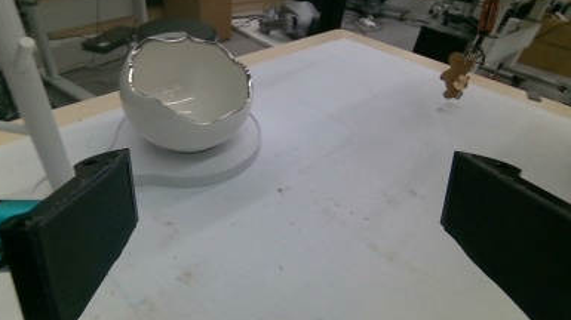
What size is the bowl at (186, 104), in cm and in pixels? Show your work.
Real span ≈ 12.9 cm
Edges: (120, 94), (251, 94)
Apparent span = 251 - 120 = 131 px
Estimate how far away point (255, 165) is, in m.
0.36
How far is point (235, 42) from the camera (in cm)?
247.6
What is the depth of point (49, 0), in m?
1.67
